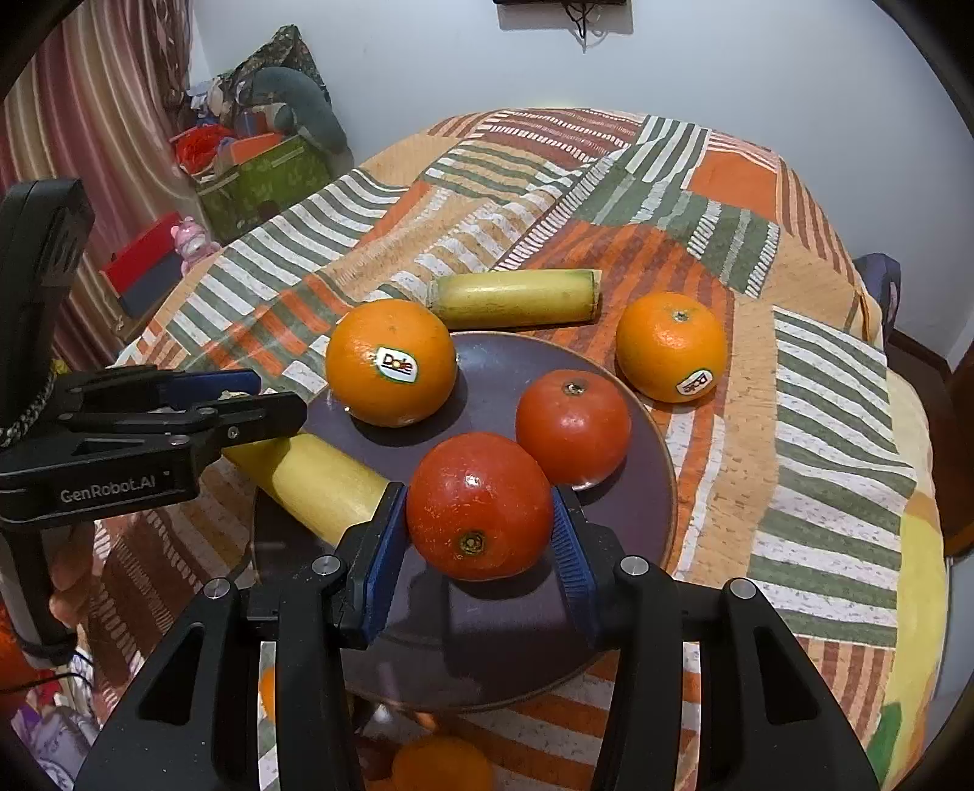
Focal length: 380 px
Prompt: Not the length, the width: how wide is the smooth tomato in inches? Return JSON.
Response: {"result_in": 1.7}

Prompt: Could you tell me how far apart the smooth tomato located at (479,505) and the plate located at (488,358) really are in inches? Return JSON.
Response: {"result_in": 4.9}

